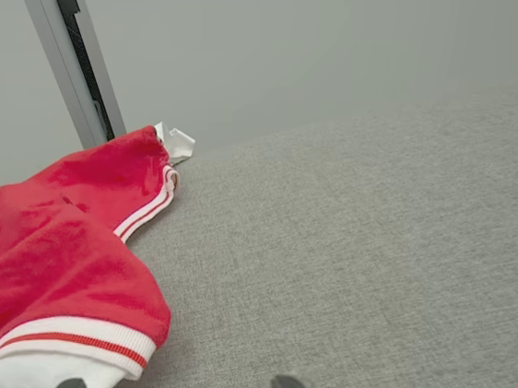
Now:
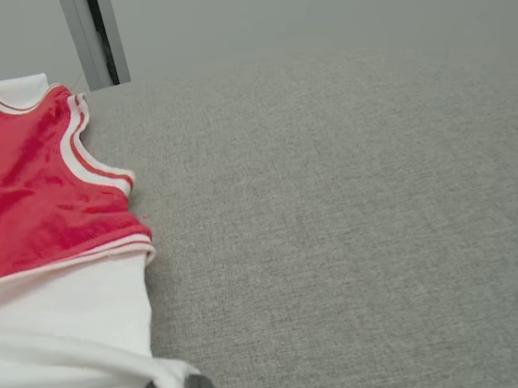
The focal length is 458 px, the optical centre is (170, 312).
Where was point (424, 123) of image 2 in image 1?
out of view
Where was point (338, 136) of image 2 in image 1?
[411, 296]
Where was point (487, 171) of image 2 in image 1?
out of view
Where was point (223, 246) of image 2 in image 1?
out of view
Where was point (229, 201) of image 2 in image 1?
out of view
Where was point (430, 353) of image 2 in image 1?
out of view
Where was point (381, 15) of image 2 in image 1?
[405, 75]
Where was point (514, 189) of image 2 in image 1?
out of view
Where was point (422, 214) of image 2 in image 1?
out of view
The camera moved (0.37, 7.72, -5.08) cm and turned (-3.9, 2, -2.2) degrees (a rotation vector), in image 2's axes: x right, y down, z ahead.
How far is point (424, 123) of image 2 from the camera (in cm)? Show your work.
Same point in image 1: out of view, so can't triangulate
Estimated depth ≈ 23.7 cm
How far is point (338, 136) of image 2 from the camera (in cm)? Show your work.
Same point in image 1: (411, 296)
Lens distortion: small
Corrected for the turn = (411, 296) rotated by (3.9, -2, 2.2) degrees = (393, 274)
Parallax in y = 274 − 136 = 138 px
Pixels from centre = 274 − 312 = -38 px
Depth = (focal length × move down − pixels from centre × move ahead) / parallax = (458 × 7.72 − (-38) × (-5.08)) / 138 = (3535.76 − 193.04) / 138 = 3342.72 / 138 = 24.2 cm
